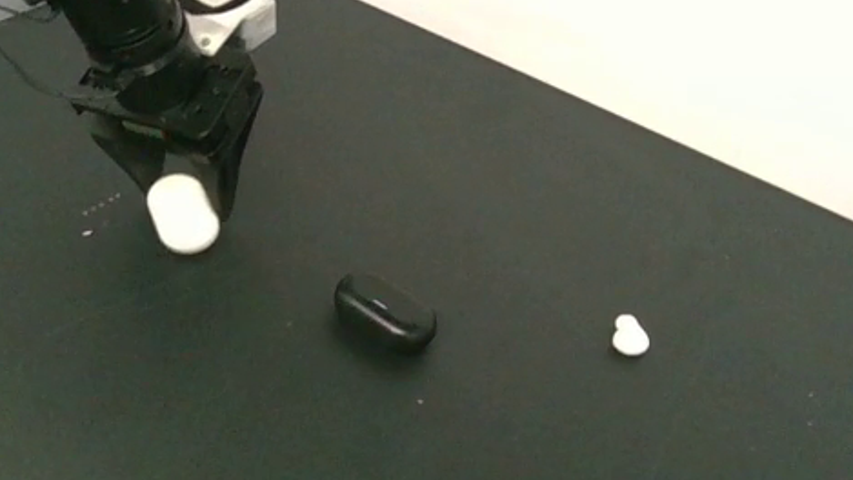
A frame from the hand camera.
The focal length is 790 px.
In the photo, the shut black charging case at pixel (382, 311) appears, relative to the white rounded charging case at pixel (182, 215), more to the right.
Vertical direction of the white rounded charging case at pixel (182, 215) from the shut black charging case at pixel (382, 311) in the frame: up
